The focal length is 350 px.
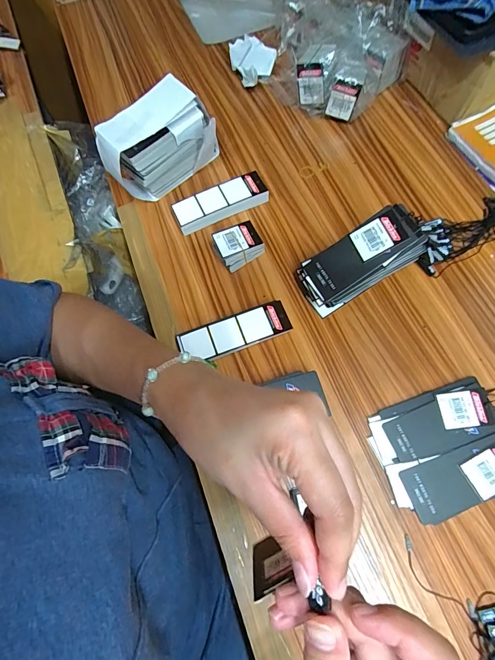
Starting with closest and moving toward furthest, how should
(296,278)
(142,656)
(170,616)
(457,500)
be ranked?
(142,656) → (170,616) → (457,500) → (296,278)

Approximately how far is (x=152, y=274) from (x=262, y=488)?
33.0cm

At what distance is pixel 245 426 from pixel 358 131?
0.504m

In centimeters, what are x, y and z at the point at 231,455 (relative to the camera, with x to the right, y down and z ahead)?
(-0.8, 6.1, 17.2)

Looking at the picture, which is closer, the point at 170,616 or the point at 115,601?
the point at 115,601

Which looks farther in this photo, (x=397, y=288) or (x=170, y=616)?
(x=397, y=288)

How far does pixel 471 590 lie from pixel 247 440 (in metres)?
0.302

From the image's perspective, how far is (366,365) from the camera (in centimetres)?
38.6

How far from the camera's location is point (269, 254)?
436mm

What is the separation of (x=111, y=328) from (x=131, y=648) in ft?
0.668

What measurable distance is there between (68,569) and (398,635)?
0.565 feet

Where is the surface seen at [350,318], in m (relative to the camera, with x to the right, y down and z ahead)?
(0.119, -0.013, 0.405)

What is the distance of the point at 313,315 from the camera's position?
0.406 meters

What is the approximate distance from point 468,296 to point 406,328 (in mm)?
87

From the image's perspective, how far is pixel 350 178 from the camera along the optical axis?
1.572ft

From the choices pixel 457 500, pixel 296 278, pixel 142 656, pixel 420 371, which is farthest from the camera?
pixel 296 278

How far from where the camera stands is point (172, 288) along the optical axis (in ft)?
1.402

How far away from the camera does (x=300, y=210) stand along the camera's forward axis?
1.502ft

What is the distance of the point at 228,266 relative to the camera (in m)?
0.425

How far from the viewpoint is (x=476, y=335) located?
0.392 m

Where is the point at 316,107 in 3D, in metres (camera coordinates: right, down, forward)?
(0.098, -0.319, 0.504)

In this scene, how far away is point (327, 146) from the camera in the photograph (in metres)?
0.495

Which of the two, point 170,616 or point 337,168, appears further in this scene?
point 337,168
